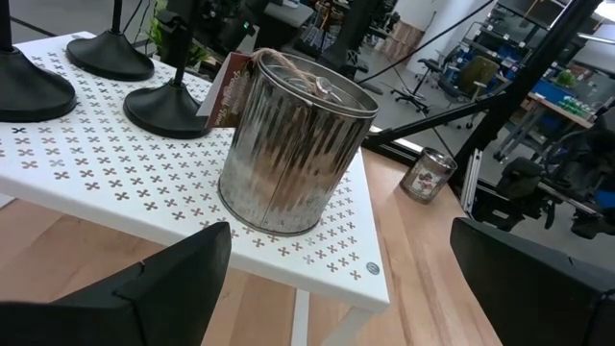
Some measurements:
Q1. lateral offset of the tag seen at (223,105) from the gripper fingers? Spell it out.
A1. left: six centimetres

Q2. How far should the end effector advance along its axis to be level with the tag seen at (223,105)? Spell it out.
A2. ten centimetres

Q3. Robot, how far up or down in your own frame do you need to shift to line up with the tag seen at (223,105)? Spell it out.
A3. up: three centimetres

